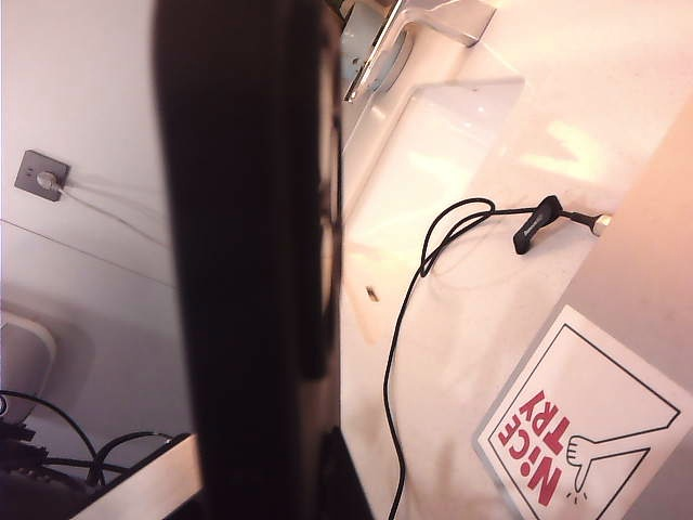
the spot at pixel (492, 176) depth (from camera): 43.6 cm
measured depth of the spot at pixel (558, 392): 23.8 cm
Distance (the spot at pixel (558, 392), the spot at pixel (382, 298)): 34.7 cm
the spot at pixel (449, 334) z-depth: 39.0 cm
